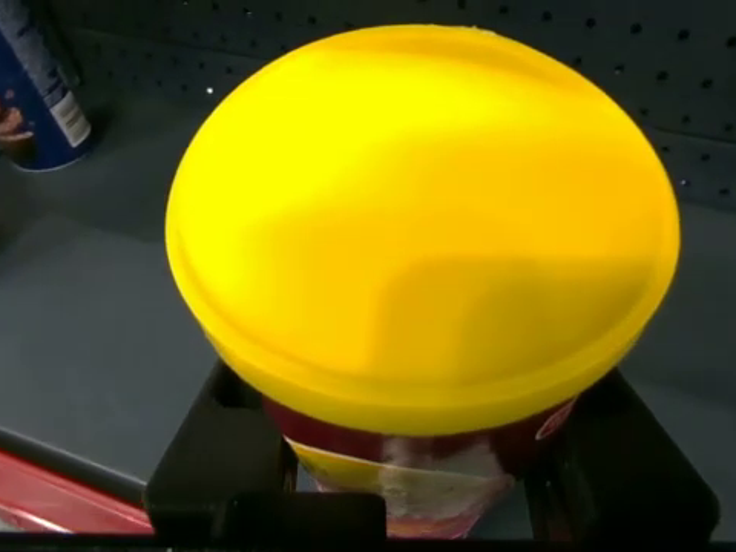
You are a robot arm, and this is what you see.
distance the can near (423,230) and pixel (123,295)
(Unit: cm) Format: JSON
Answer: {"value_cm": 29.3}
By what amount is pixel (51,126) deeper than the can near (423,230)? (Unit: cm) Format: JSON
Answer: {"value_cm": 29.2}
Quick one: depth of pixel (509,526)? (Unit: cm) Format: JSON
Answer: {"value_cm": 22.8}
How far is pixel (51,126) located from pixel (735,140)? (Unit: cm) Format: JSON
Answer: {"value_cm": 46.2}
